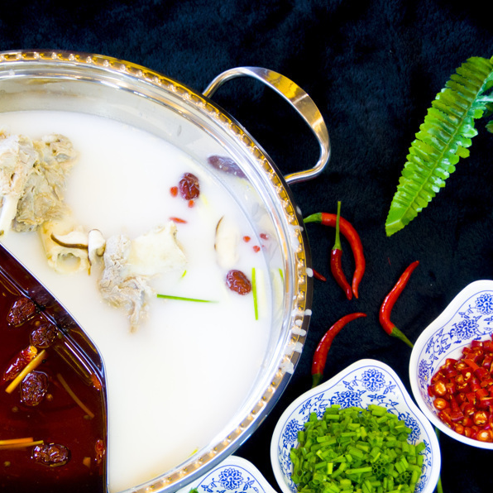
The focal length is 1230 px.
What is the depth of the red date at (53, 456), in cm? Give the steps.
Endpoints: (32, 451), (70, 457)
Actual size ≈ 2.1 cm
Size in pixels = sqrt((70 - 32)^2 + (457 - 451)^2) = 38 px
Distance from the camera = focal length * actual size / size in pixels = 1230 * 2.1 / 38 = 68.0 cm
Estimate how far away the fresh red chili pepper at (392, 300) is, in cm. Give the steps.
Endpoints: (416, 261), (410, 347)
Actual size ≈ 5.3 cm
Size in pixels = sqrt((416 - 410)^2 + (347 - 261)^2) = 86 px
Distance from the camera = focal length * actual size / size in pixels = 1230 * 5.3 / 86 = 75.8 cm
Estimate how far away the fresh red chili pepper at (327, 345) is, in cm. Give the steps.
Endpoints: (362, 312), (312, 386)
Actual size ≈ 5.4 cm
Size in pixels = sqrt((362 - 312)^2 + (386 - 312)^2) = 89 px
Distance from the camera = focal length * actual size / size in pixels = 1230 * 5.4 / 89 = 74.6 cm
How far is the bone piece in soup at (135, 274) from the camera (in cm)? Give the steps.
Endpoints: (170, 221), (108, 303)
Actual size ≈ 5.7 cm
Size in pixels = sqrt((170 - 108)^2 + (303 - 221)^2) = 103 px
Distance from the camera = focal length * actual size / size in pixels = 1230 * 5.7 / 103 = 68.1 cm
